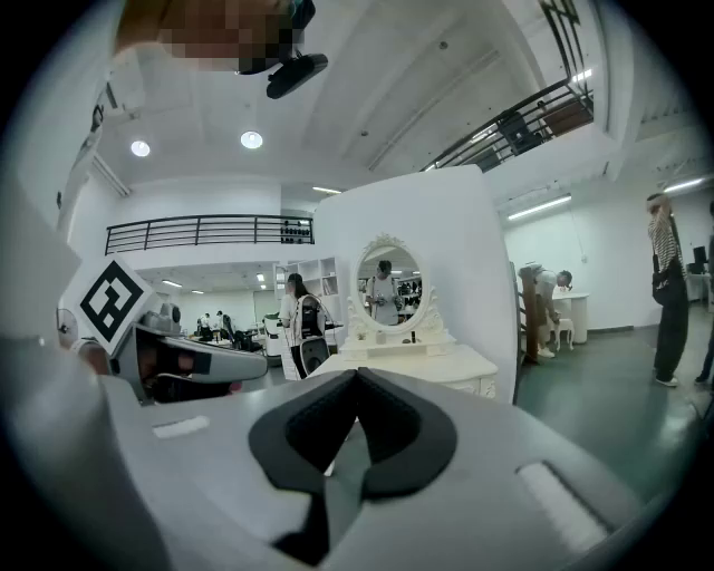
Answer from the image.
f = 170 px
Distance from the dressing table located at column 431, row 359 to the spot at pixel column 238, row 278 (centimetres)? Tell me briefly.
About 562 cm, straight-line.
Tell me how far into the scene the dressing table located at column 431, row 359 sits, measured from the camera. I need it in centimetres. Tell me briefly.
Depth: 90 cm.
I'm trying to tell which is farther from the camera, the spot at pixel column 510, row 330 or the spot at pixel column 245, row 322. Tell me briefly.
The spot at pixel column 245, row 322 is the farther one.
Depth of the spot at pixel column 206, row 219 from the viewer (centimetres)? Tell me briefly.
It's roughly 335 cm from the lens.
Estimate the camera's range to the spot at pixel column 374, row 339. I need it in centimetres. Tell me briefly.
Somewhere near 110 cm.
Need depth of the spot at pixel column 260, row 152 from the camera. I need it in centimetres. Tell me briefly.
The camera is 359 cm from the spot at pixel column 260, row 152.
